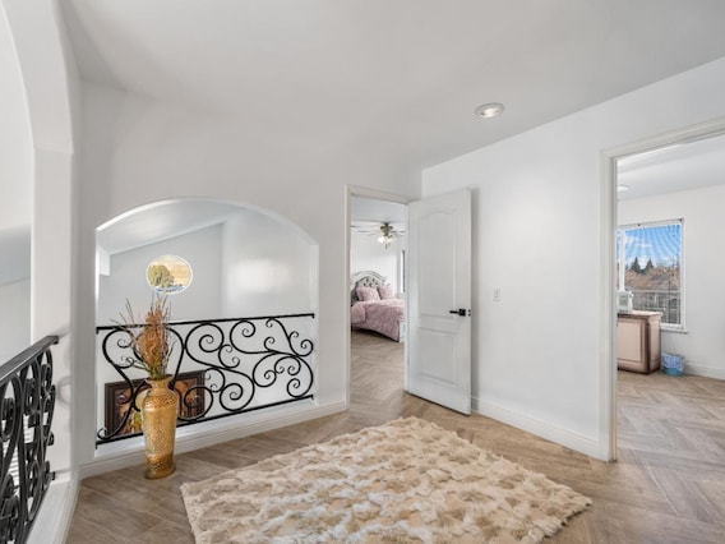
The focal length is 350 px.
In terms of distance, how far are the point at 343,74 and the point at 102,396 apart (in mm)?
6863

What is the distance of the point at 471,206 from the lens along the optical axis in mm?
3280

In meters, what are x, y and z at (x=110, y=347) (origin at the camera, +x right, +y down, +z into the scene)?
(-4.36, 1.32, 6.31)

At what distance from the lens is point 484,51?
1.84 m

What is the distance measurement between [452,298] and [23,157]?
336 centimetres

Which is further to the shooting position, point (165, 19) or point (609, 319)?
point (609, 319)

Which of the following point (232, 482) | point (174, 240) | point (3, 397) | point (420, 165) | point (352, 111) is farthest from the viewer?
point (174, 240)

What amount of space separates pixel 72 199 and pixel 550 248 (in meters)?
3.16

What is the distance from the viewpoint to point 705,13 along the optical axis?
1.52 meters

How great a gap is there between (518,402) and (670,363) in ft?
10.0

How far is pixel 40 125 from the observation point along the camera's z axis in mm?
1871

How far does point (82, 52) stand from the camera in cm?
197

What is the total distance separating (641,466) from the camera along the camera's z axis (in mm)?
2257

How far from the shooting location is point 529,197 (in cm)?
285

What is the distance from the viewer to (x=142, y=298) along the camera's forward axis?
6770mm

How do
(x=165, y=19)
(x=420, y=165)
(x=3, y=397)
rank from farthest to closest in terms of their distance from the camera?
(x=420, y=165) > (x=165, y=19) > (x=3, y=397)

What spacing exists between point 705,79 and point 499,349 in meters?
2.27

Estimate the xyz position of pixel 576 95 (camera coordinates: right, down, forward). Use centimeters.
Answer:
(143, -118, 226)

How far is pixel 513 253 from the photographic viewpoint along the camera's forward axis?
298 centimetres

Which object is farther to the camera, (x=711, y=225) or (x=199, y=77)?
(x=711, y=225)

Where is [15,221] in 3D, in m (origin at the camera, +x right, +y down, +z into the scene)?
(-2.33, -0.34, 2.48)

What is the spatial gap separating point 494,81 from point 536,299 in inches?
65.7

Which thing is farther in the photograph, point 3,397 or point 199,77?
point 199,77
